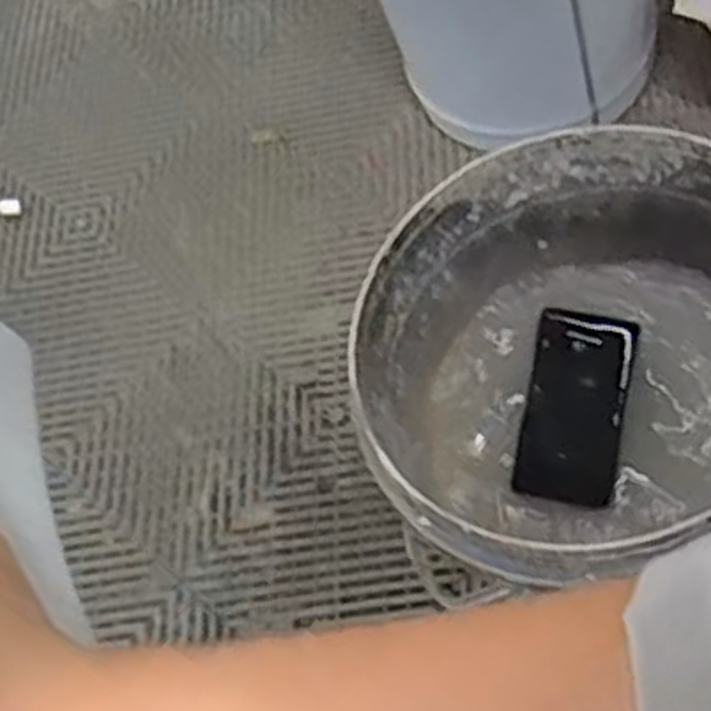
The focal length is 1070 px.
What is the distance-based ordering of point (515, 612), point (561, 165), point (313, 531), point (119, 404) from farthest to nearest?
1. point (119, 404)
2. point (313, 531)
3. point (561, 165)
4. point (515, 612)

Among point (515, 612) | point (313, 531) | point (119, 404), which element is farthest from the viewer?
point (119, 404)

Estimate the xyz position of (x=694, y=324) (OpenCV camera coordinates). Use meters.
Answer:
(0.242, -0.023, 0.737)

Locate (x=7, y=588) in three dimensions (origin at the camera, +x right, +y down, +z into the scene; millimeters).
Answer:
(-111, 77, 374)

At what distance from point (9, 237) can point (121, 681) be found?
97.0 centimetres

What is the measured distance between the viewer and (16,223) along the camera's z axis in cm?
126.1

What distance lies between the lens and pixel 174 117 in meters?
1.284

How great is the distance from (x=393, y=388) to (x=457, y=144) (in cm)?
51.5

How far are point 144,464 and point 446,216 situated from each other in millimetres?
503

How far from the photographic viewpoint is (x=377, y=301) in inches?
26.56

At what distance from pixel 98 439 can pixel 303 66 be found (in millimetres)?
480

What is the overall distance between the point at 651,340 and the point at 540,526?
0.510 ft

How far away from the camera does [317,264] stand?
1.137 meters

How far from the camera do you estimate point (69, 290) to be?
1211 millimetres

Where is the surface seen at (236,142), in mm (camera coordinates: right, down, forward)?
(-124, -234, 1247)

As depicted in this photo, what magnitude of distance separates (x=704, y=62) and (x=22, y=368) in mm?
816

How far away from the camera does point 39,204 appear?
4.174 ft

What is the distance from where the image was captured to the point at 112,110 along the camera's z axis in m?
1.317

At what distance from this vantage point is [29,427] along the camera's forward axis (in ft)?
1.603

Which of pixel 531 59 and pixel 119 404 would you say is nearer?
pixel 531 59

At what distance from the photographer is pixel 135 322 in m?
1.177

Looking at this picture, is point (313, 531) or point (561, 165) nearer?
point (561, 165)

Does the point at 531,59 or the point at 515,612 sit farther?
the point at 531,59
